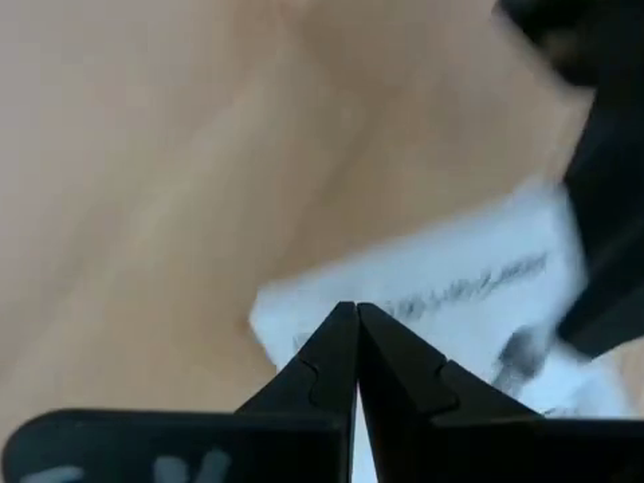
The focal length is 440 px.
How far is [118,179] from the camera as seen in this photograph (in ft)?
0.420

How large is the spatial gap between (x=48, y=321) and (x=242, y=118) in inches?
3.42

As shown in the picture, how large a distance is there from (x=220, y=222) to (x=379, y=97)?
0.279 feet

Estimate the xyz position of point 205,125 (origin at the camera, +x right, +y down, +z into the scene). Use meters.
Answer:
(-0.039, -0.039, 0.143)

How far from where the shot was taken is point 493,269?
109 mm

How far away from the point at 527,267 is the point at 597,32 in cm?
6.8

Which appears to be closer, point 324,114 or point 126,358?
point 126,358

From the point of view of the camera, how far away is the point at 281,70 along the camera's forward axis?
6.24 inches

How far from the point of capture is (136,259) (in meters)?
0.128

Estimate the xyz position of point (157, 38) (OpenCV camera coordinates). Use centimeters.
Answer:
(-5.4, -6.6, 13.9)

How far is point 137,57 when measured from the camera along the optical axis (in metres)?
0.135

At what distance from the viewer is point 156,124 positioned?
5.33 inches

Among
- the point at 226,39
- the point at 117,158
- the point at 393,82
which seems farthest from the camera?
the point at 393,82

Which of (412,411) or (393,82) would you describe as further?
(393,82)

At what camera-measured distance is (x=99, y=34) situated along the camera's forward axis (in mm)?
131

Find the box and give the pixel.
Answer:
(432, 290)

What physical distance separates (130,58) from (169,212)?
0.050m

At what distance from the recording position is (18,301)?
0.112 metres
